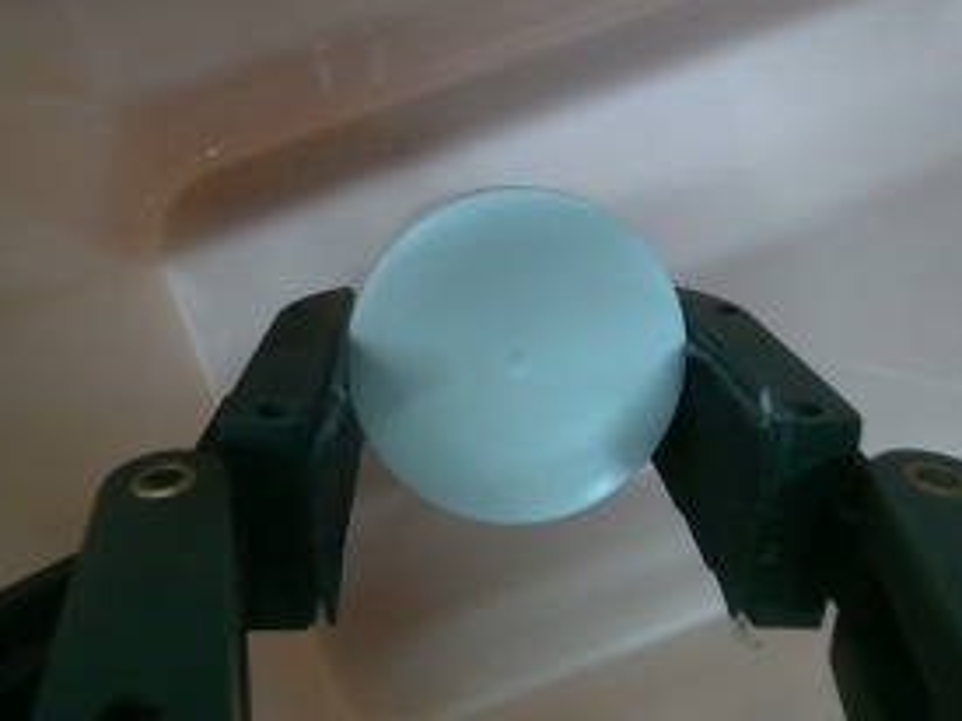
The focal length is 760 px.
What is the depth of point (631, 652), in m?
0.191
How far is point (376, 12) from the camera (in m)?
0.170
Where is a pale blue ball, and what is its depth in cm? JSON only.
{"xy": [512, 379], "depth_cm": 8.5}
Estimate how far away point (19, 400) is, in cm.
17.2
